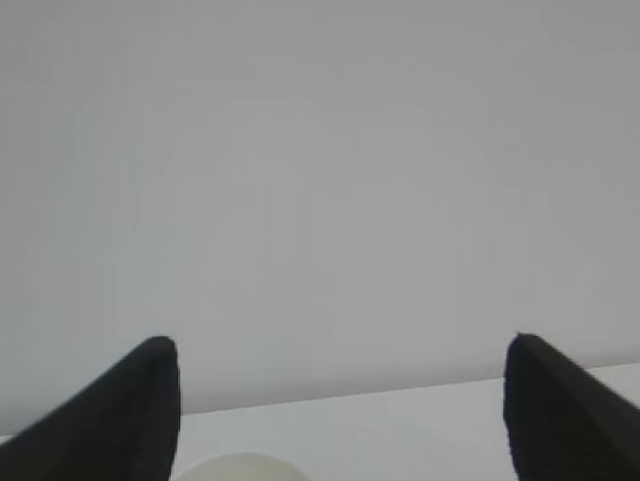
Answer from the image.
1. Tell me the distance from the viewpoint to point [291, 379]. Measure in cm.
46.6 cm.
2. What's the range from the camera to point [492, 237] in cm?
45.7 cm.
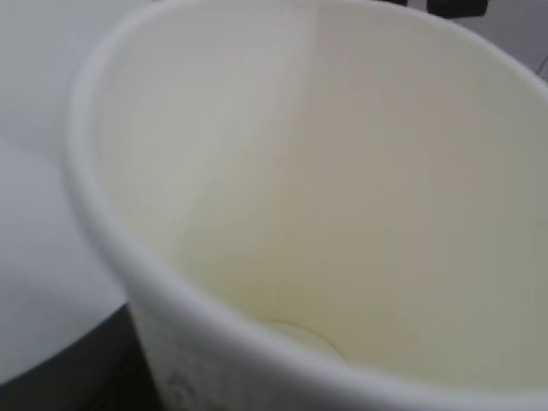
3. Tell me the distance from the viewpoint to point [78, 327]. Measure in cm.
16.0 cm.
4. What's the range from the camera to point [43, 203] in cm?
20.2 cm.
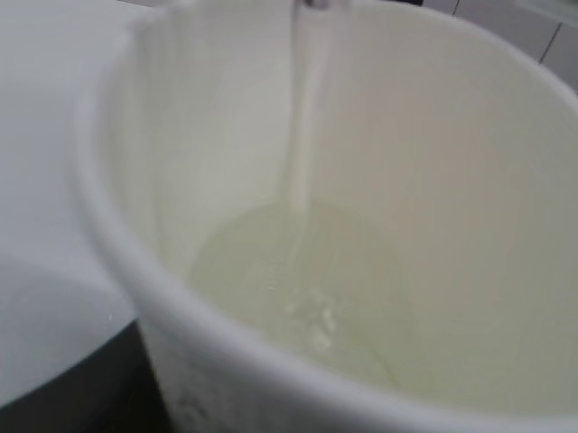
5. Tell me the distance from the viewpoint to point [40, 314]. Measure in cm.
18.7 cm.
6. What's the range from the camera to point [57, 310] in cm?
18.9 cm.
